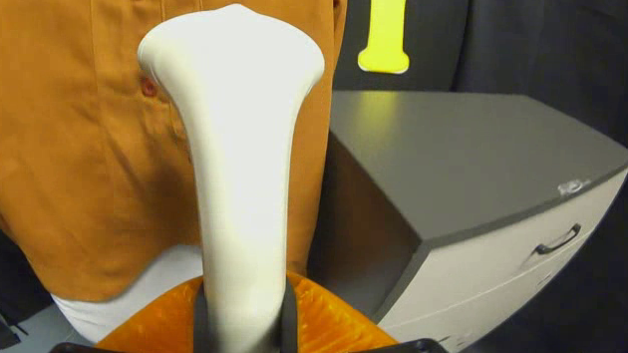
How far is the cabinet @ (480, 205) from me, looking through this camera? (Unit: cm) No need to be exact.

Roughly 21 cm.

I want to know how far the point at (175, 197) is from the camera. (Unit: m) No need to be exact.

It's roughly 0.29 m from the lens.

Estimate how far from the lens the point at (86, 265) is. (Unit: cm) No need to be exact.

The point at (86, 265) sits about 28 cm away.

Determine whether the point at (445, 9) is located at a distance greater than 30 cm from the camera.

Yes.

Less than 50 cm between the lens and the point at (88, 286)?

Yes.

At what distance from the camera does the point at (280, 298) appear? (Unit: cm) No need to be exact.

Roughly 12 cm.

